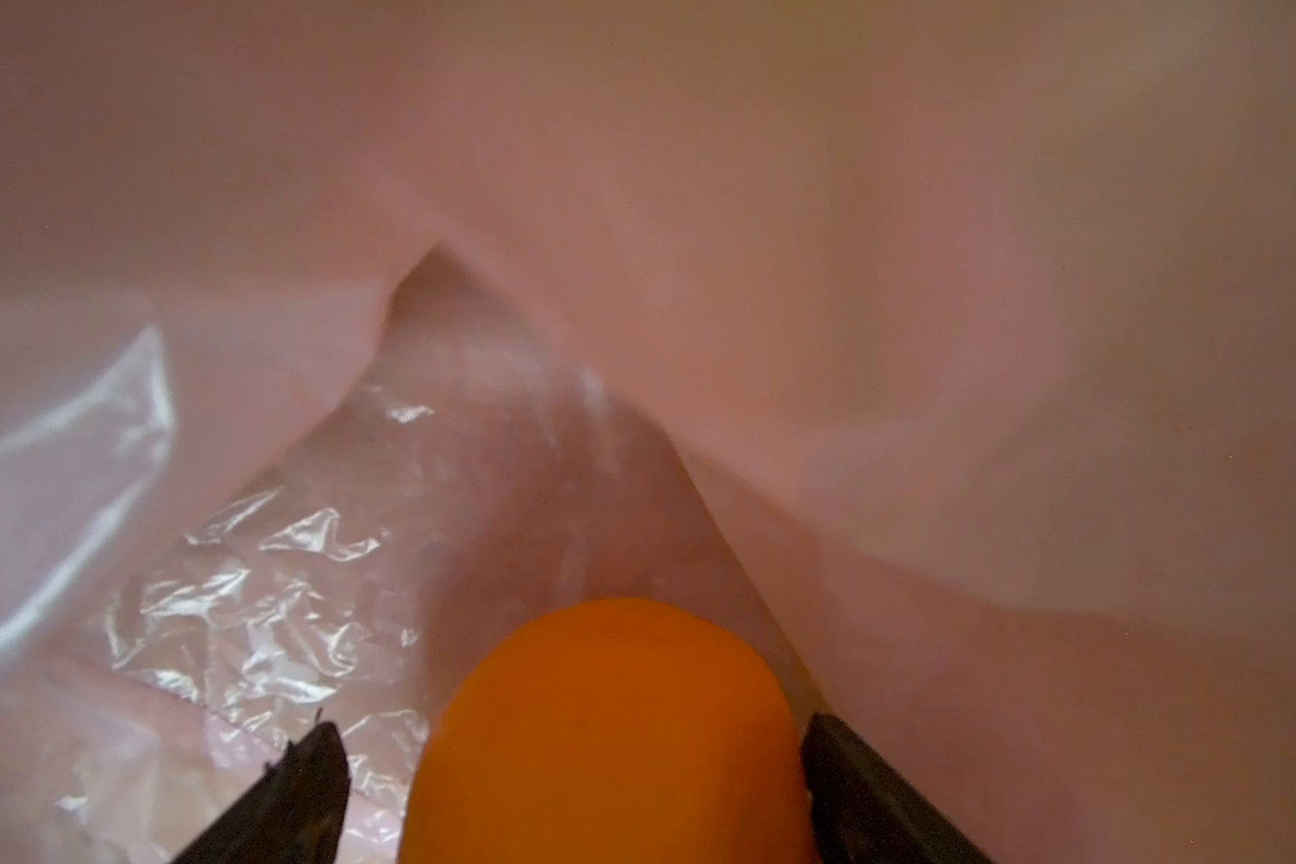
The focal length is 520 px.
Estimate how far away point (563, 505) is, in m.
0.125
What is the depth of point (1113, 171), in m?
0.145
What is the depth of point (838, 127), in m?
0.138
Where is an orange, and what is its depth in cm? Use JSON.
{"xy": [608, 794], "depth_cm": 7.7}
